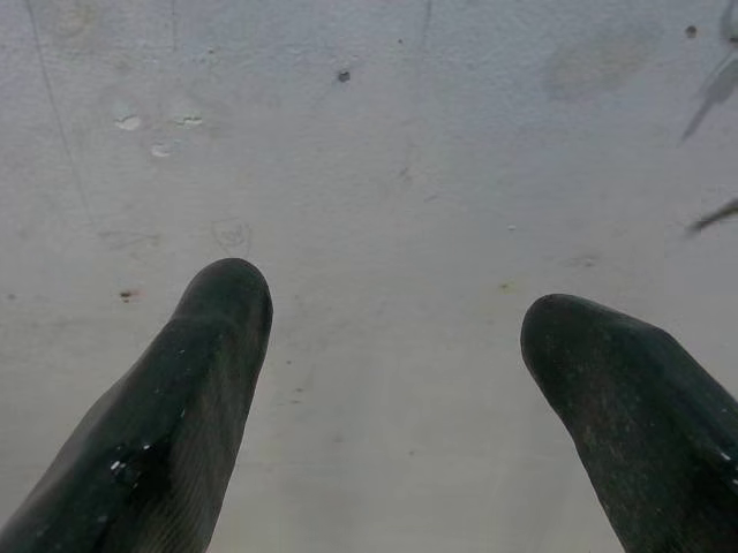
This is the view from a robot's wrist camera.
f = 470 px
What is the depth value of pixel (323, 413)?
493 millimetres
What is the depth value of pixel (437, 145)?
350 millimetres
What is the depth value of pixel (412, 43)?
310 millimetres
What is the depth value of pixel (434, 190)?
369 millimetres
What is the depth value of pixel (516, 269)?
416 millimetres
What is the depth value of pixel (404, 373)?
474 millimetres
